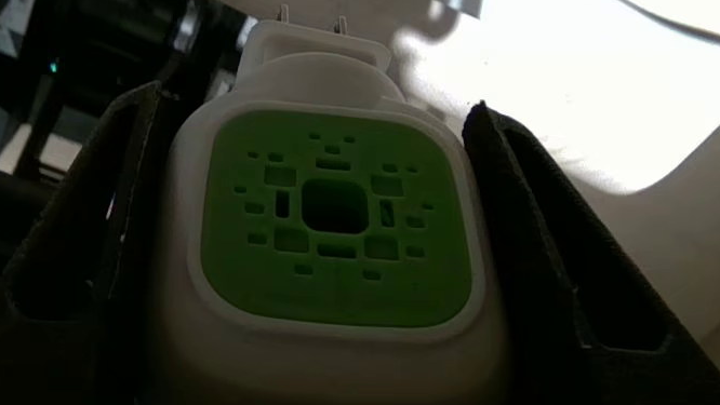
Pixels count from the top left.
distance camera pixel (430, 321)
a. 4.8cm b. 16.7cm c. 9.0cm
Answer: c
distance camera pixel (460, 18)
a. 55.9cm b. 29.5cm c. 15.6cm d. 105.9cm
Answer: b
distance camera pixel (197, 354)
a. 15.6cm b. 8.3cm c. 2.4cm d. 4.4cm
Answer: b
